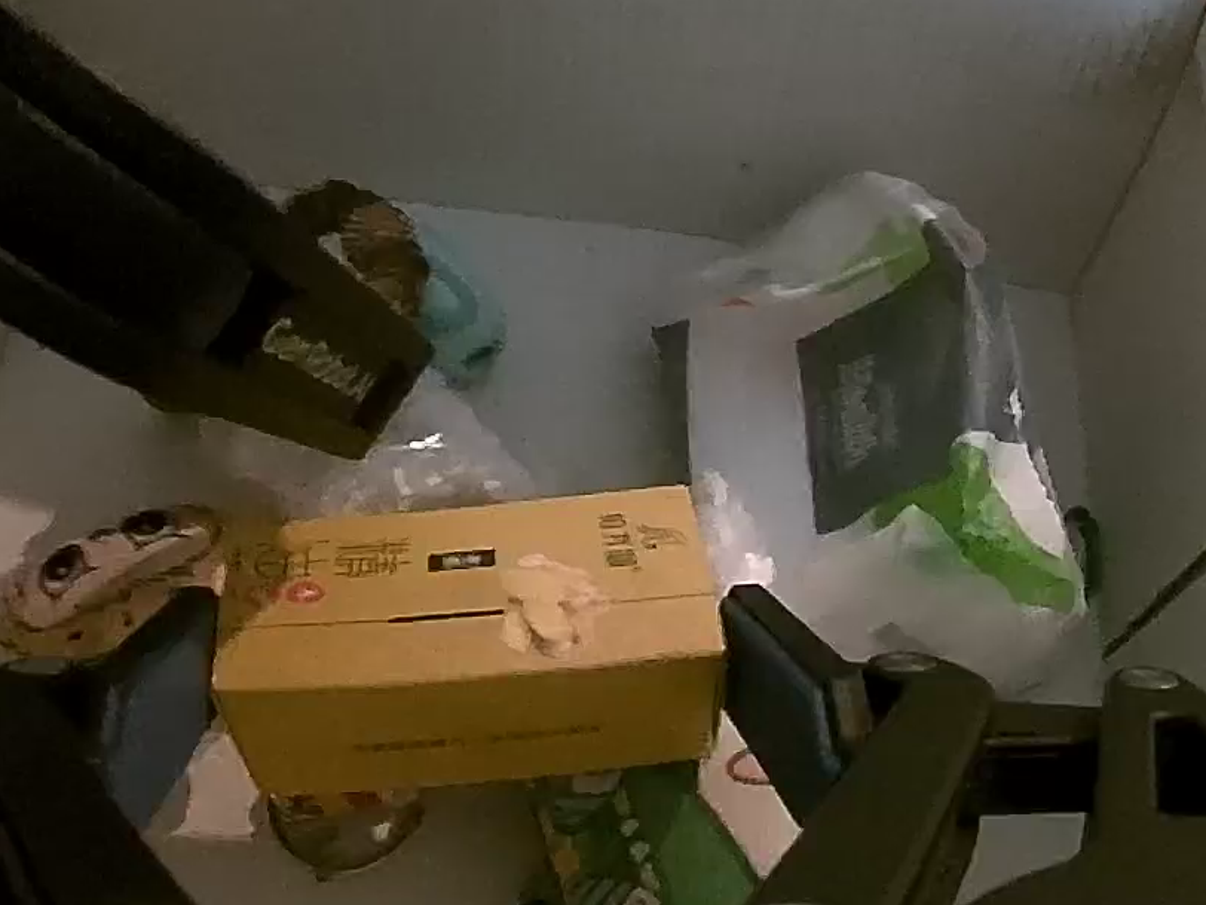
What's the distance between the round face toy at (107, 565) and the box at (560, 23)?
14.4 cm
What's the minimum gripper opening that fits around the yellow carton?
3.4 cm
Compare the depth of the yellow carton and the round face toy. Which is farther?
the round face toy
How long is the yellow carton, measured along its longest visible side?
5.8 cm
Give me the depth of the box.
22.9 cm
